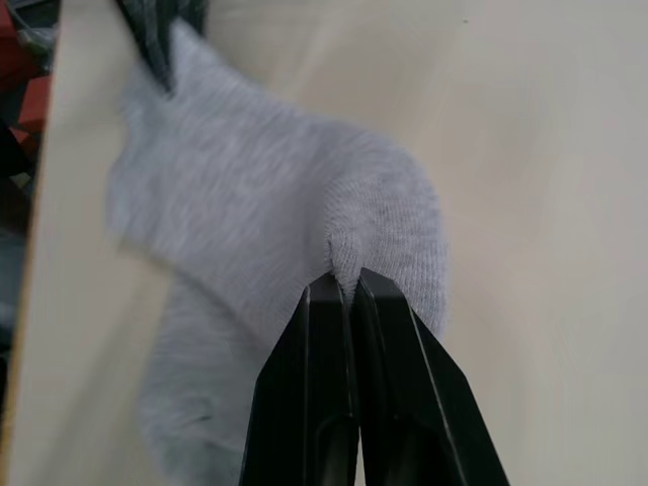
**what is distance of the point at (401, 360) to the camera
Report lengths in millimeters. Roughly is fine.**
64 mm.

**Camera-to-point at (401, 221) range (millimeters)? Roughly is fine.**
111 mm.

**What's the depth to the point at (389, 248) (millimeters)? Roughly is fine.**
106 mm.

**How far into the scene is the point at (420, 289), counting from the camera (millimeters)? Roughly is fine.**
104 mm.

